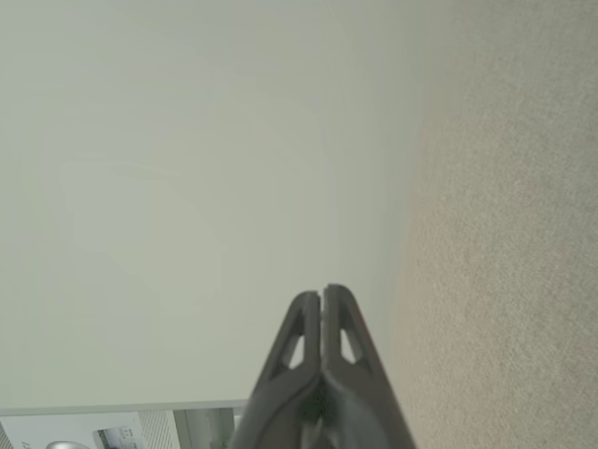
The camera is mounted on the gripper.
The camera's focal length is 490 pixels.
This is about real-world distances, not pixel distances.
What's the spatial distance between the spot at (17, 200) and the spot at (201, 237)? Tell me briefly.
Approximately 29.7 cm.

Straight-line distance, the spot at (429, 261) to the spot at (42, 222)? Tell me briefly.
Estimated: 69.5 cm.

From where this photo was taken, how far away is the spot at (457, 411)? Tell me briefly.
Roughly 30.7 cm from the viewpoint.

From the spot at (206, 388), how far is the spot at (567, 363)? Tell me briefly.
Somewhere around 93.7 cm.

